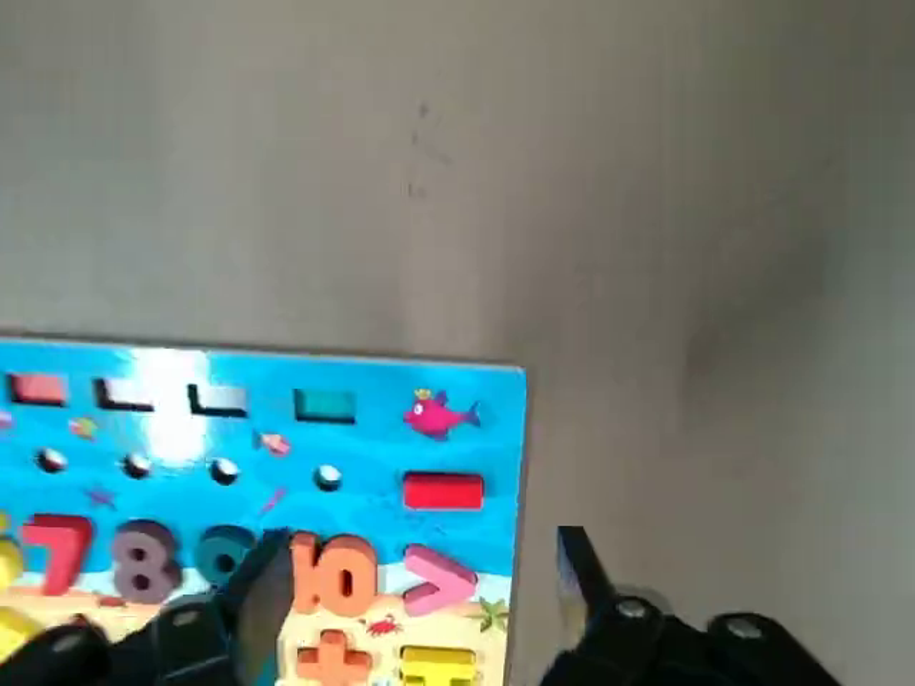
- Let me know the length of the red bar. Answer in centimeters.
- Measured along its longest side, the red bar is about 3.3 cm.
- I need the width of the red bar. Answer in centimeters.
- A grasp on the red bar requires a jaw opening of about 1.5 cm.
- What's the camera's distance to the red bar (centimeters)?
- The z-distance from the camera to the red bar is 22.6 cm.
